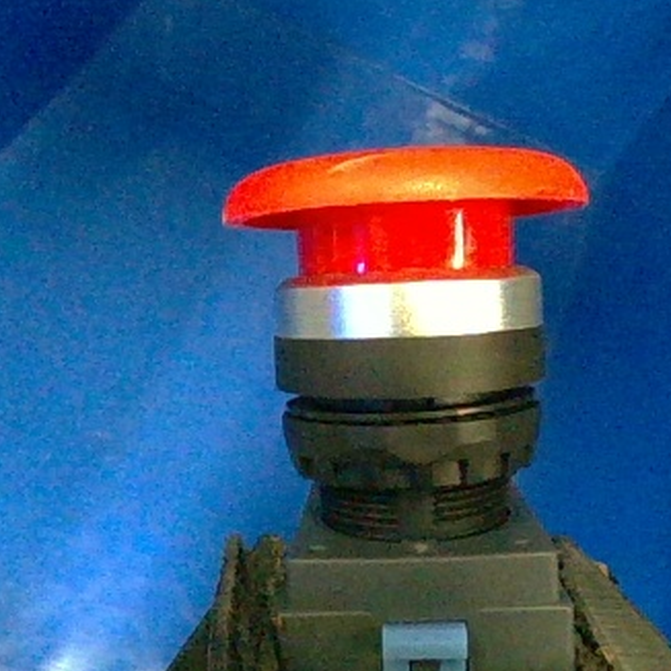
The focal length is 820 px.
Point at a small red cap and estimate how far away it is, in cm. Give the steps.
Pixel: (396, 215)
Endpoints: (403, 149), (409, 277)
Size in pixels = sqrt((409 - 403)^2 + (277 - 149)^2) = 128 px
Physical size ≈ 1.3 cm
Depth = focal length * physical size / size in pixels = 820 * 1.3 / 128 = 8.3 cm
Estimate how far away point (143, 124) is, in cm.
45.5
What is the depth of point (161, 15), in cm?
49.7
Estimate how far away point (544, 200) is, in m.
0.086
